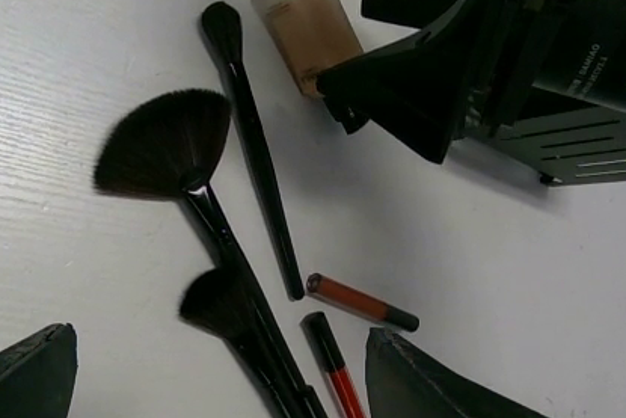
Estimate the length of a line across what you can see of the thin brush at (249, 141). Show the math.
Real size ≈ 16.8 cm
Edges: (215, 2), (288, 295)
Size in the image = sqrt((288 - 215)^2 + (295 - 2)^2) = 302 px
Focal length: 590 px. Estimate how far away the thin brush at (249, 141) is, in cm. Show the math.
Distance from the camera = focal length * real size / size in the image = 590 * 16.8 / 302 = 32.8 cm
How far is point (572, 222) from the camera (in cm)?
58.9
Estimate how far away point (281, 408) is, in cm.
34.8
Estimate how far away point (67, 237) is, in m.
0.274
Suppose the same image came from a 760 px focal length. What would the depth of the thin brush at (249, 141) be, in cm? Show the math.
Distance from the camera = focal length * real size / size in the image = 760 * 16.8 / 302 = 42.3 cm
